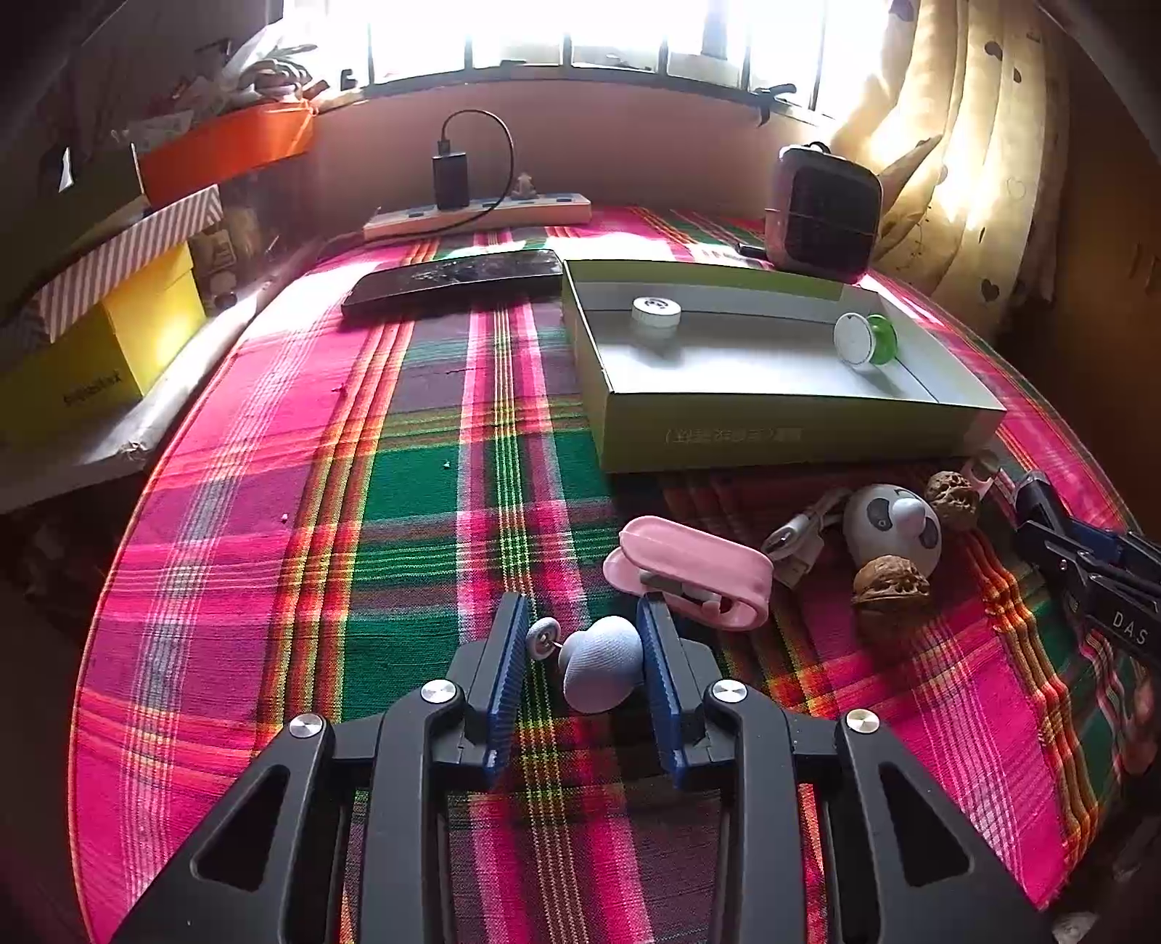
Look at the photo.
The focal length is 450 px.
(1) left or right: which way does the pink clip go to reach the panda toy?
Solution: Right.
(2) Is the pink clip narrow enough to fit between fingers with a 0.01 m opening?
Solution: No.
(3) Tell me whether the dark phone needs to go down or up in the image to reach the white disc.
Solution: Down.
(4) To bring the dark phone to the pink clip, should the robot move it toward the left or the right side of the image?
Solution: Right.
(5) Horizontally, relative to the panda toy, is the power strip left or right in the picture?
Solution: Left.
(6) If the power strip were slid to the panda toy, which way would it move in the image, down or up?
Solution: Down.
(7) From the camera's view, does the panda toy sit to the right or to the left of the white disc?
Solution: Right.
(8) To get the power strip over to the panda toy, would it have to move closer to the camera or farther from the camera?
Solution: Closer.
